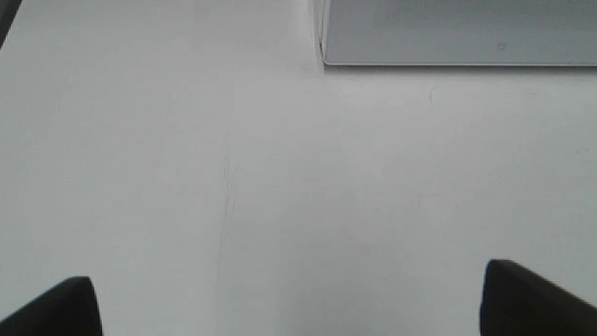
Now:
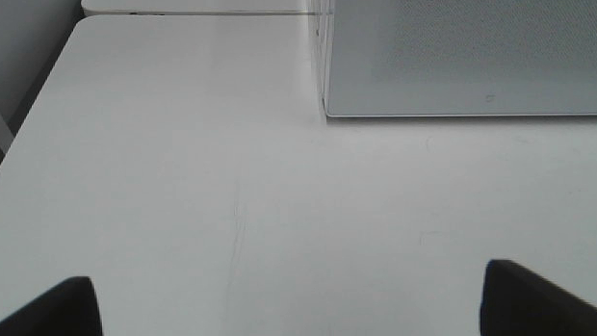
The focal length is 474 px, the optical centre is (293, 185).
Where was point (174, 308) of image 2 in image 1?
[163, 277]
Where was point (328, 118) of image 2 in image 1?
[326, 66]
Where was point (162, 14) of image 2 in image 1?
out of view
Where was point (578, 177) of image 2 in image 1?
[588, 135]
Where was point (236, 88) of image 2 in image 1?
[224, 27]
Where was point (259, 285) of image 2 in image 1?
[251, 252]
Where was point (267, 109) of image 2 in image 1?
[258, 53]
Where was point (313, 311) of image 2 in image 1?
[307, 280]
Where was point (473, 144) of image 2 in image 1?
[480, 97]
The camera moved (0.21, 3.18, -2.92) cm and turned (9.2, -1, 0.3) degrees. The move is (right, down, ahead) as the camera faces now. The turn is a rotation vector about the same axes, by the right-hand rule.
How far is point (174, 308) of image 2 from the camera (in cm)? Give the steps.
In image 1: (163, 277)
Lens distortion: small
Corrected for the turn = (163, 277) rotated by (-9.2, 1, -0.3) degrees = (167, 359)
Disparity in y = 359 - 308 = 51 px
Pixels from centre = 359 - 185 = 174 px
Depth = (focal length * move down - pixels from centre * move ahead) / disparity = (474 * 3.18 - 174 * (-2.92)) / 51 = (1507.32 - (-508.08)) / 51 = 2015.4 / 51 = 39.5 cm
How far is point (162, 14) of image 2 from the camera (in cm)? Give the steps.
In image 1: out of view, so can't triangulate
Estimated depth ≈ 72.0 cm
